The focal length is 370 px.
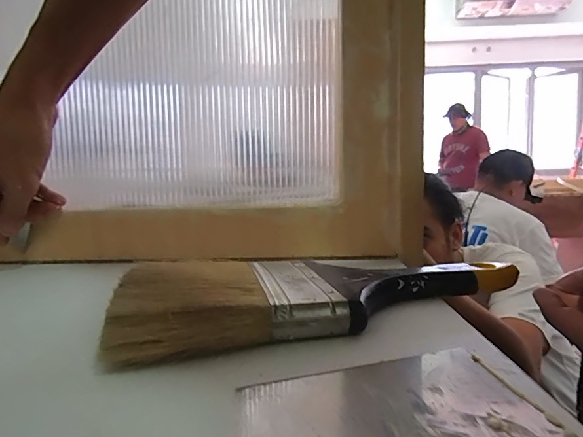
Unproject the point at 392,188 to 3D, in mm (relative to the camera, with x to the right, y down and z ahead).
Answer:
(93, -28, 346)

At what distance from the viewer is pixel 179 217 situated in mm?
365

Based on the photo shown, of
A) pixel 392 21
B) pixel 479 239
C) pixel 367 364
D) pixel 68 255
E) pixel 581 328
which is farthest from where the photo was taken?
pixel 479 239

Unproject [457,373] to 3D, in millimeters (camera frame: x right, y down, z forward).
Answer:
(64, 60, 143)

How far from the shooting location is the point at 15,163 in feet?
1.006

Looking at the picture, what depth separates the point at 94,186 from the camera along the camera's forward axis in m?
0.678

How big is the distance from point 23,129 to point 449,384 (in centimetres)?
34.7

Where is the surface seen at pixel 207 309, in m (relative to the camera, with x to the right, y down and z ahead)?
(-0.037, 0.040, 0.166)

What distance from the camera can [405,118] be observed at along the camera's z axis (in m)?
0.340

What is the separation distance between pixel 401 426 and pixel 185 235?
29.9cm

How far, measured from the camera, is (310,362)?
0.156 metres

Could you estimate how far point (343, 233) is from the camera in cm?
34.8

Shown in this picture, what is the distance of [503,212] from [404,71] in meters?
1.165

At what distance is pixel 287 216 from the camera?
0.348 metres

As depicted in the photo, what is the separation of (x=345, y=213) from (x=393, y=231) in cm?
4.7

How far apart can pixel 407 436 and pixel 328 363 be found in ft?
0.163

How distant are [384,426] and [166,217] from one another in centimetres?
30.2

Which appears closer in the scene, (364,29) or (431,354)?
(431,354)

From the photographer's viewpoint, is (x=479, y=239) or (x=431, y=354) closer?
(x=431, y=354)

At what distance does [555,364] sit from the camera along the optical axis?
32.43 inches

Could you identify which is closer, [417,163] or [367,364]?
[367,364]

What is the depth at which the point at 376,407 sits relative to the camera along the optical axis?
123mm

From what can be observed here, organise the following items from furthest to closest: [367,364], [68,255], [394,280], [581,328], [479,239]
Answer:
[479,239]
[68,255]
[394,280]
[581,328]
[367,364]
